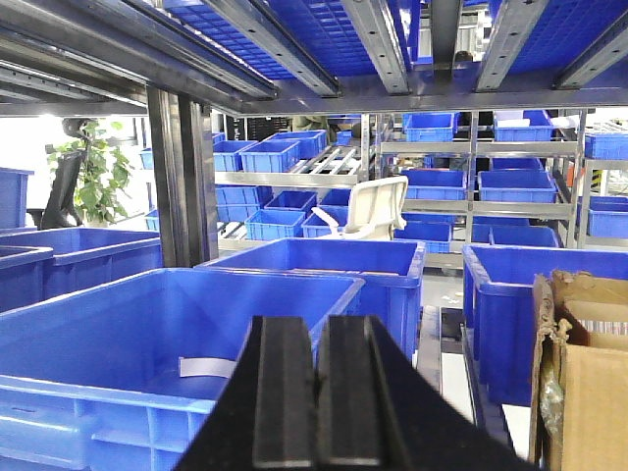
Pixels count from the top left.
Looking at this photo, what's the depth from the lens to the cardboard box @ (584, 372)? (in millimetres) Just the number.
340
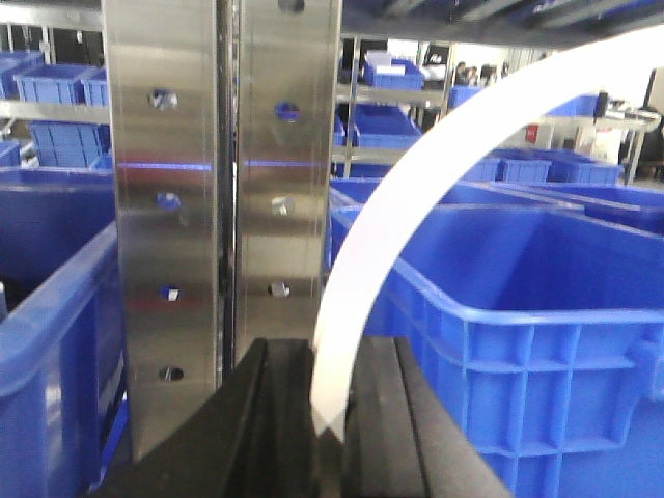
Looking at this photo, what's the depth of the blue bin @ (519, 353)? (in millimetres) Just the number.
277
